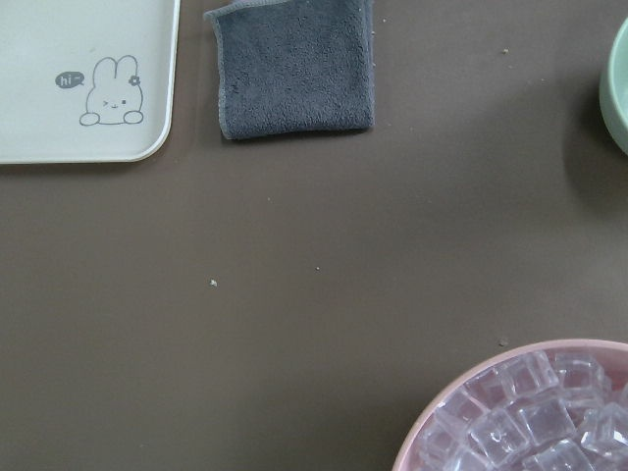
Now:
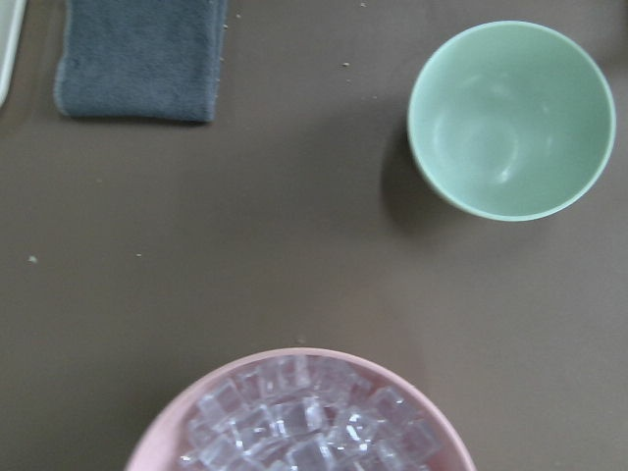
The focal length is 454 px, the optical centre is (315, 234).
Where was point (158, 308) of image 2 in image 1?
[344, 322]
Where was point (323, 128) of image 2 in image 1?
[491, 117]
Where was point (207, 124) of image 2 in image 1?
[368, 130]
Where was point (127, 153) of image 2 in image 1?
[291, 170]
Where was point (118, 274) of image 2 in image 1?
[298, 291]
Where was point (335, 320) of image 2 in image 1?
[537, 317]
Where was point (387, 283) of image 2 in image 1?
[589, 271]
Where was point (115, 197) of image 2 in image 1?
[285, 215]
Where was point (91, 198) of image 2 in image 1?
[262, 218]
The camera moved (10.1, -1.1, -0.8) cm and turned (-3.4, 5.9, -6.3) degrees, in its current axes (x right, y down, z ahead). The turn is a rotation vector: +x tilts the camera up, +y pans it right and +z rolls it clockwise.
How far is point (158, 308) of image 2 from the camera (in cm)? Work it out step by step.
In image 1: (344, 322)
Lens distortion: small
Corrected for the turn = (344, 322) rotated by (3.4, -5.9, 6.3) degrees = (289, 294)
Shift in x = 289 - 158 = 131 px
Pixels from centre = 289 - 315 = -26 px
Depth = (focal length × move right - pixels from centre × move ahead) / shift = (454 × 10.1 - (-26) × (-0.8)) / 131 = (4585.4 - 20.8) / 131 = 4564.6 / 131 = 34.8 cm
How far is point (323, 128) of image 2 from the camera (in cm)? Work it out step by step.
In image 1: (491, 117)
Lens distortion: small
Corrected for the turn = (491, 117) rotated by (3.4, -5.9, 6.3) degrees = (454, 110)
Shift in x = 454 - 323 = 131 px
Pixels from centre = 454 - 315 = 139 px
Depth = (focal length × move right - pixels from centre × move ahead) / shift = (454 × 10.1 - 139 × (-0.8)) / 131 = (4585.4 - (-111.2)) / 131 = 4696.6 / 131 = 35.9 cm
